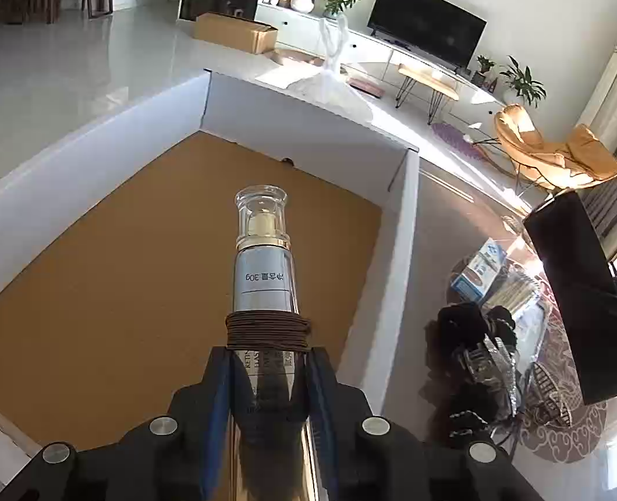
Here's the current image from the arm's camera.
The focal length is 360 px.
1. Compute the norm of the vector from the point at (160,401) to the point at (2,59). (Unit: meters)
3.38 m
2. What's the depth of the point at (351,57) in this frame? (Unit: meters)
2.69 m
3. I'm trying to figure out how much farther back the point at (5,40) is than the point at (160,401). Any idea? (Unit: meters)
1.91 m
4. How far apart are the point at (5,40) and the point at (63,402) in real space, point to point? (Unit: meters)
4.08 m
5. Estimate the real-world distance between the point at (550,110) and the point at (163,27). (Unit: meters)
3.63 m
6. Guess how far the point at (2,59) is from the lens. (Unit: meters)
1.84 m
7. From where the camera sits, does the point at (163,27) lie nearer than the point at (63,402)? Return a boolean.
false
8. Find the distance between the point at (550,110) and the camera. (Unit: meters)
2.41 m
